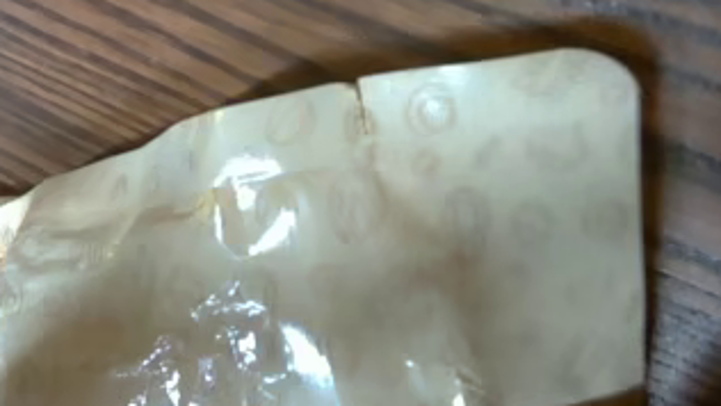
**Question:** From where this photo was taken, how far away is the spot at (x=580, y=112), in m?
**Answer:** Somewhere near 0.086 m.

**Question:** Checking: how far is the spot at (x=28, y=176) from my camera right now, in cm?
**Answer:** I'd say 13.8 cm.

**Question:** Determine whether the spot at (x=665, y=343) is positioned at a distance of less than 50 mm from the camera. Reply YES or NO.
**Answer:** NO

